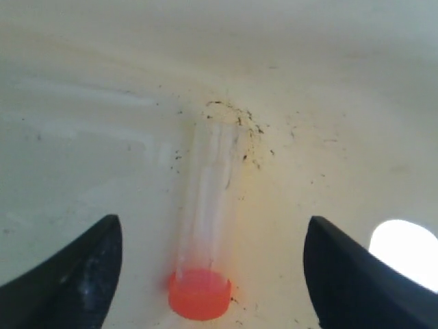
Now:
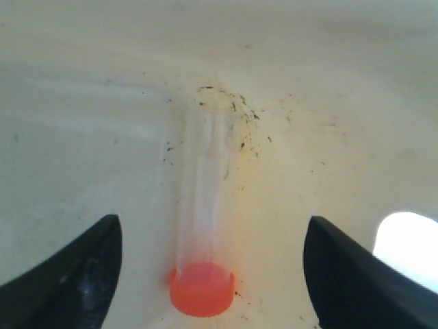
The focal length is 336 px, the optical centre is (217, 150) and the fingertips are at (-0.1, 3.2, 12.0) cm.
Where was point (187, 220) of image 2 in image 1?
[189, 225]
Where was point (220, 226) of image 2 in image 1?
[219, 233]
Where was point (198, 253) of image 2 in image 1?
[198, 257]
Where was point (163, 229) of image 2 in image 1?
[165, 234]
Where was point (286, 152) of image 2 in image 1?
[288, 164]
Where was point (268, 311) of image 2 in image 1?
[263, 316]
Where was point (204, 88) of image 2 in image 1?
[212, 102]
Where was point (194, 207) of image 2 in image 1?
[196, 214]
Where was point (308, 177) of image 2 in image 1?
[308, 188]
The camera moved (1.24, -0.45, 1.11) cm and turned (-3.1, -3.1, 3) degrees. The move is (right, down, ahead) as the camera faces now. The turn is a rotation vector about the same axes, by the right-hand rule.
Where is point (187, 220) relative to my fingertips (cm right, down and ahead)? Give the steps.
In image 1: (189, 225)
Lens distortion: small
Without the rotation = (189, 225) rotated by (3.1, 3.1, -3) degrees = (211, 207)
Parallax in x = 211 - 187 = 24 px
Pixels from centre = 211 - 217 = -6 px
Depth = (focal length * move right - pixels from centre * move ahead) / parallax = (336 * 1.24 - (-6) * 1.11) / 24 = (416.64 - (-6.66)) / 24 = 423.3 / 24 = 17.6 cm
Right of the camera = (x - centre x) * depth / focal length = (187 - 217) * 17.6 / 336 = -1.6 cm
Down from the camera = (y - centre y) * depth / focal length = (220 - 150) * 17.6 / 336 = 3.7 cm
From the fingertips = (right, down, depth) - fingertips = (-1.6, 3.7, 17.6) - (-0.1, 3.2, 12.0) = (-1.5, 0.5, 5.6) cm
Would closing now pinch that exact spot? no
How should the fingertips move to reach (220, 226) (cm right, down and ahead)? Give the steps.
In image 1: (219, 233)
Lens distortion: small
Without the rotation = (219, 233) rotated by (3.1, 3.1, -3) degrees = (241, 213)
Parallax in x = 241 - 220 = 21 px
Pixels from centre = 241 - 217 = 24 px
Depth = (focal length * move right - pixels from centre * move ahead) / parallax = (336 * 1.24 - 24 * 1.11) / 21 = (416.64 - 26.64) / 21 = 390 / 21 = 18.6 cm
Right of the camera = (x - centre x) * depth / focal length = (220 - 217) * 18.6 / 336 = 0.2 cm
Down from the camera = (y - centre y) * depth / focal length = (226 - 150) * 18.6 / 336 = 4.2 cm
From the fingertips = (right, down, depth) - fingertips = (0.2, 4.2, 18.6) - (-0.1, 3.2, 12.0) = (0.3, 1.0, 6.6) cm
Would closing now pinch that exact spot? no
